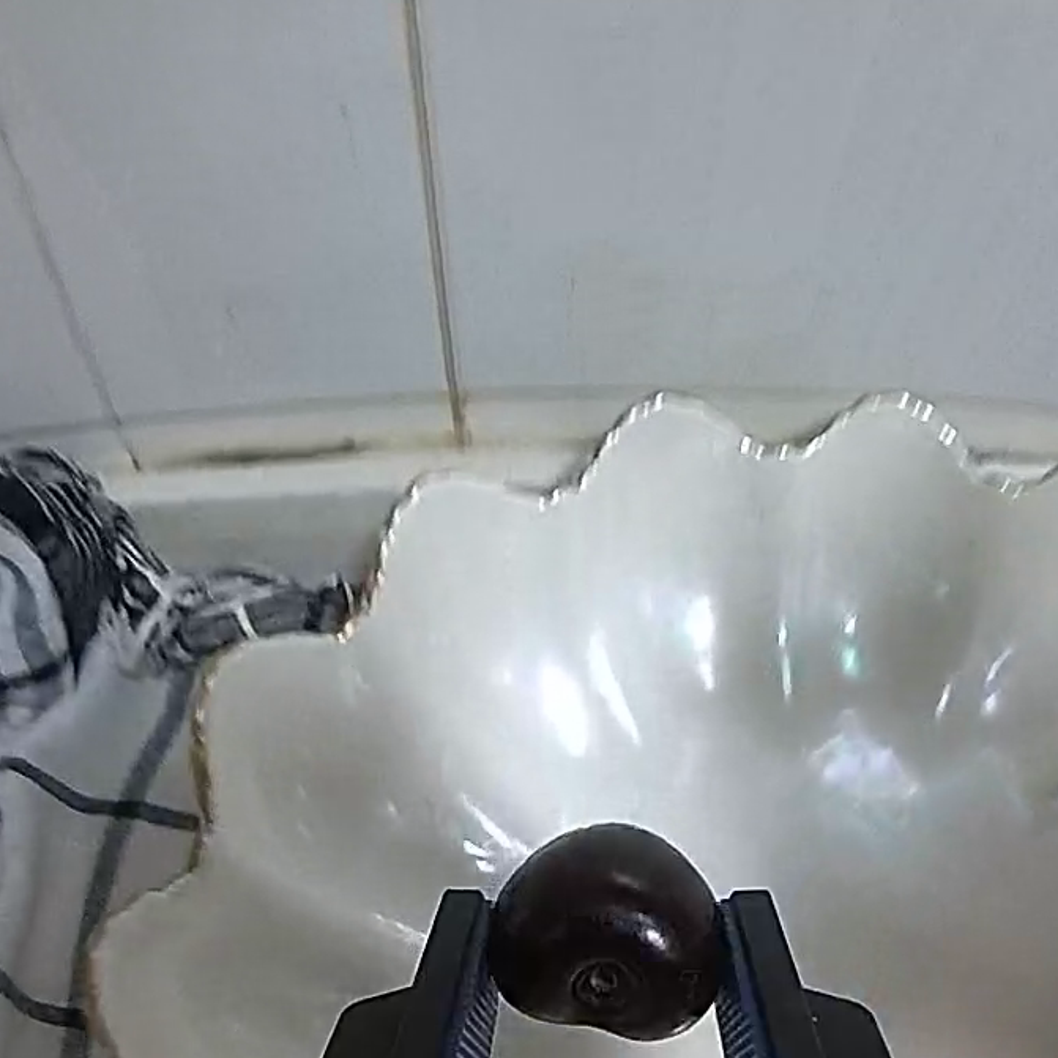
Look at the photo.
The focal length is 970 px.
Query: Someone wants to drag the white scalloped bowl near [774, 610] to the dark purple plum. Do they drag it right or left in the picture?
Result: left
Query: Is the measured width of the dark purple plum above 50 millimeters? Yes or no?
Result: no
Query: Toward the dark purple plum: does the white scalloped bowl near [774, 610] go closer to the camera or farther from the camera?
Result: closer
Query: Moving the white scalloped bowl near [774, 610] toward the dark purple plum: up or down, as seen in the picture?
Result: down
